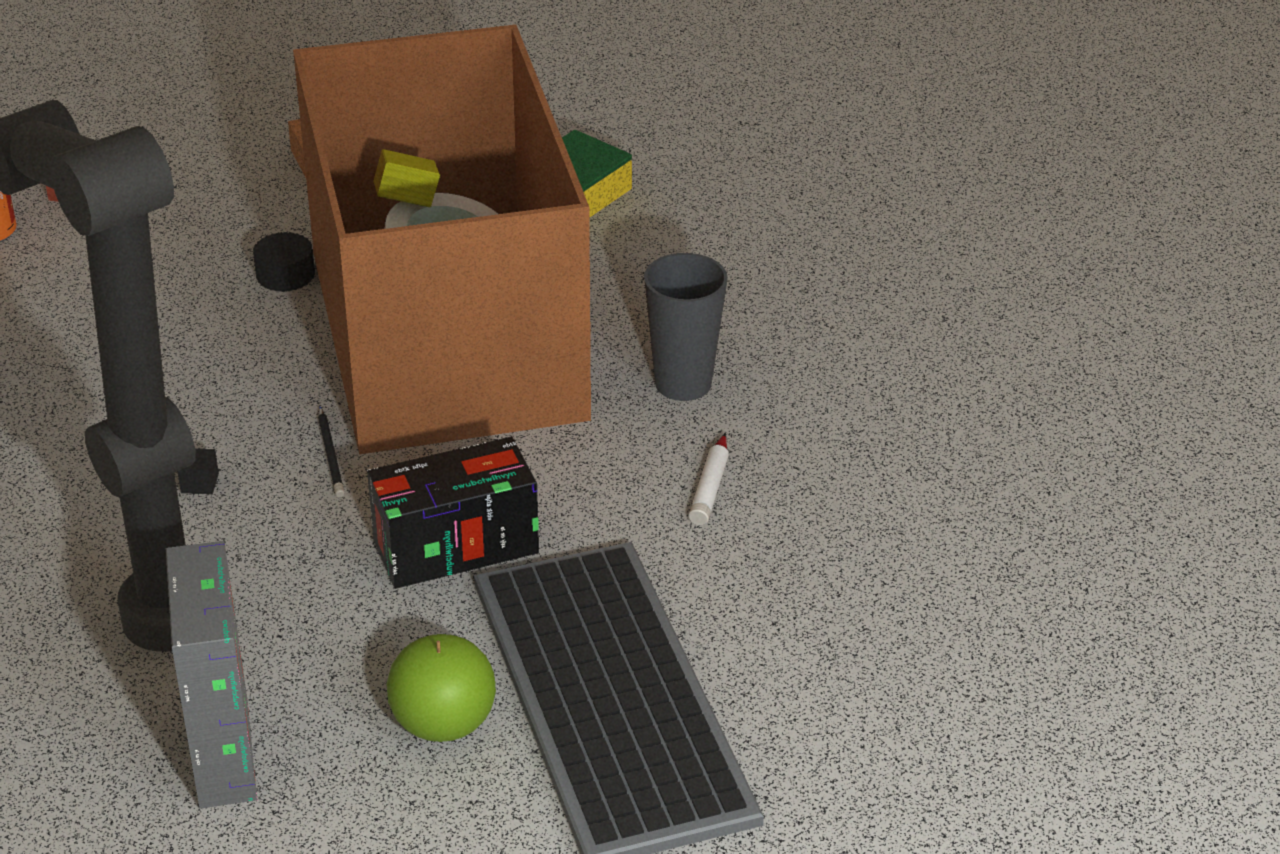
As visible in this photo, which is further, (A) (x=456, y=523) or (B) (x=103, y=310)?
(A) (x=456, y=523)

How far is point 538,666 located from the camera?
5.619ft

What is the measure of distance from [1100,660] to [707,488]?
0.35 m

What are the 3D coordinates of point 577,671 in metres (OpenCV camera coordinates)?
(-0.047, 0.183, 1.713)

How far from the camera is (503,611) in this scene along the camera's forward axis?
1758 millimetres

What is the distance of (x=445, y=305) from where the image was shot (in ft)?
6.08

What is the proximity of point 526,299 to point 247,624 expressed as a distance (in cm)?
34.6

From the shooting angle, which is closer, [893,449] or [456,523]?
[456,523]

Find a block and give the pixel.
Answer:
[406,178]

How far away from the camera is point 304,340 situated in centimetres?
205.1

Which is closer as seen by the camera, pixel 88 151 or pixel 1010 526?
pixel 88 151

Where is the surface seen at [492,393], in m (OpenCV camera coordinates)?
(-0.124, -0.028, 1.921)

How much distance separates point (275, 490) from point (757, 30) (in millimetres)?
878

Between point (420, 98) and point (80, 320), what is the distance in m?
0.37

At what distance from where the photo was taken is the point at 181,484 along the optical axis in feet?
6.17

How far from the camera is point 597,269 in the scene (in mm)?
2139

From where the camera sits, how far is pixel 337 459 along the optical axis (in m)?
1.92

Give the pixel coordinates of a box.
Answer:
(454, 511)

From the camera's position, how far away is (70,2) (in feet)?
8.28
